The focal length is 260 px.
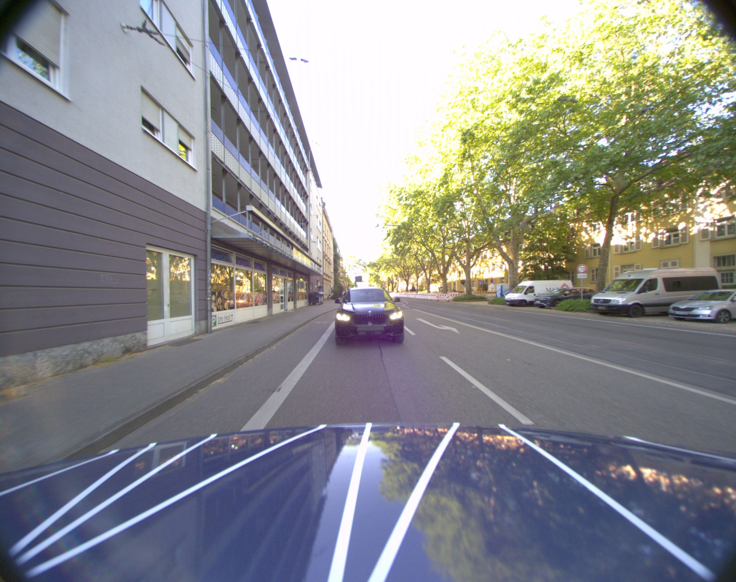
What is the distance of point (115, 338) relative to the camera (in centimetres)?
518

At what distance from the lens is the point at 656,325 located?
11702 mm

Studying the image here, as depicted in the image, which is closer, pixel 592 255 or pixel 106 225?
pixel 106 225

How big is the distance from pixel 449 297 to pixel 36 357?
44.5 metres

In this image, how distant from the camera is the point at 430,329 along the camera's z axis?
10.7 metres

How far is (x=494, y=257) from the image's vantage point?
169 ft

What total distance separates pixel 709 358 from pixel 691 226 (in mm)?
26010

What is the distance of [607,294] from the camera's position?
48.4ft

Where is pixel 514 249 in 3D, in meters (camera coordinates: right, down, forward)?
(15.12, -4.57, 27.01)

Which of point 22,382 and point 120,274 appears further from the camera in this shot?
point 120,274

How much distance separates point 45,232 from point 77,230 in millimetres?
477

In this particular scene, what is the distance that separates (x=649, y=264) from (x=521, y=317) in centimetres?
2116

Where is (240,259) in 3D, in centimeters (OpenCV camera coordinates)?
(-580, -156, 1166)

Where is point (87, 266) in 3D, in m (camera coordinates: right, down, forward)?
(-5.06, -0.50, 4.64)

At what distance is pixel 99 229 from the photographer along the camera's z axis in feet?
16.0

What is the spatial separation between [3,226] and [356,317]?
19.3ft

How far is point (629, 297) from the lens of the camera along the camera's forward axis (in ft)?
44.9

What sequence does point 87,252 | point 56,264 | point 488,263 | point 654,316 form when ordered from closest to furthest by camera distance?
point 56,264 < point 87,252 < point 654,316 < point 488,263

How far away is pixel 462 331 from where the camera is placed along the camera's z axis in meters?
10.1

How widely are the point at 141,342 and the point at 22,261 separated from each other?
8.44ft

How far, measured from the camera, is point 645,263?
82.3 ft

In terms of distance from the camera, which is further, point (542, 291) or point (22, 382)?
point (542, 291)

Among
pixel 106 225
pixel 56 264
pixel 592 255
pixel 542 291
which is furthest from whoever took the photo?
pixel 592 255
